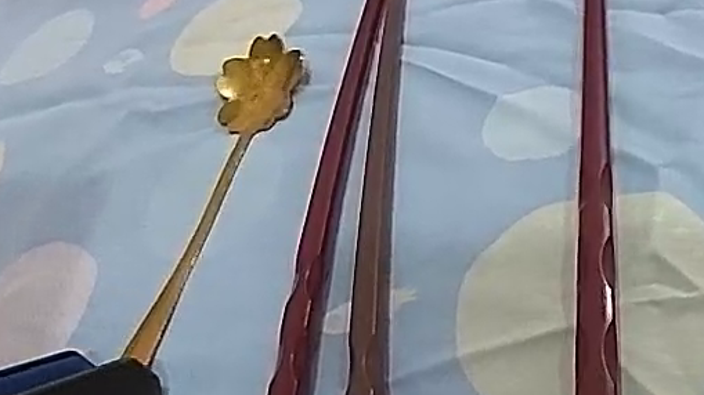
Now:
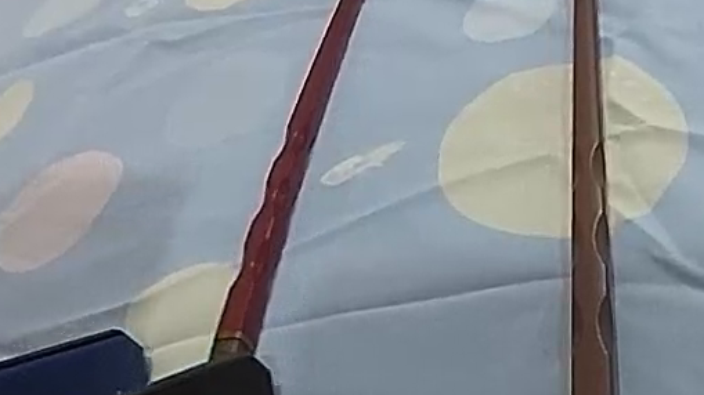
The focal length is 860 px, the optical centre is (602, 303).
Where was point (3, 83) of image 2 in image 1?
out of view
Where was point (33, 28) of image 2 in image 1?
[10, 71]
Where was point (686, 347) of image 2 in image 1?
out of view
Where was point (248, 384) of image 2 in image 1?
moved
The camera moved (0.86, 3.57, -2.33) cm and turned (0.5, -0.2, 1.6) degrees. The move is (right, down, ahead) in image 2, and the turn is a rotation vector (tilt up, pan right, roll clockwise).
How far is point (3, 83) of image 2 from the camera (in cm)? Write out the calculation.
In image 1: out of view, so can't triangulate
Depth ≈ 27.2 cm
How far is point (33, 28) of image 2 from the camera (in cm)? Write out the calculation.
In image 1: (10, 71)
Lens distortion: too large to triangulate
Depth ≈ 29.6 cm
